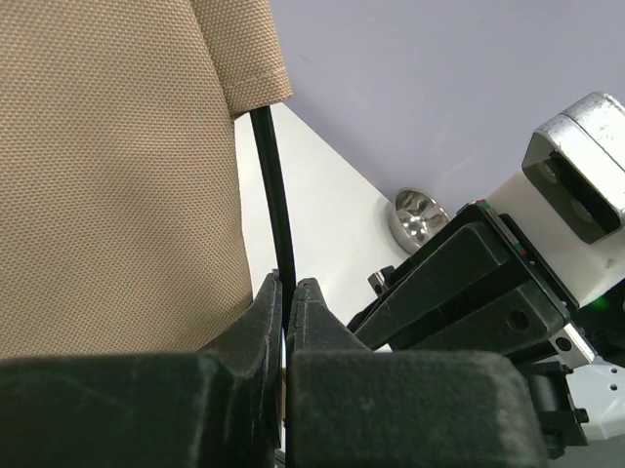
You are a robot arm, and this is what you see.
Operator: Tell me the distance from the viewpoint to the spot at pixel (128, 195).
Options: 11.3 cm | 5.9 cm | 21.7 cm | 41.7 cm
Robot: 11.3 cm
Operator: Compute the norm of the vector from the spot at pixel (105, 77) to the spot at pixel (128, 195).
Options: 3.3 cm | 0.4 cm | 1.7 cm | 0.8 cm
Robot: 3.3 cm
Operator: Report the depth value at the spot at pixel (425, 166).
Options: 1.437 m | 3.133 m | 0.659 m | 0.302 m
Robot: 0.659 m
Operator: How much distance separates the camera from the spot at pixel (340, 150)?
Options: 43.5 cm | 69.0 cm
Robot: 69.0 cm
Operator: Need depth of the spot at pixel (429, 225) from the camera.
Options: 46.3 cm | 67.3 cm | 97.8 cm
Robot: 67.3 cm
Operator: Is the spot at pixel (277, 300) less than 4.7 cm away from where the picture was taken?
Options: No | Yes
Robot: No
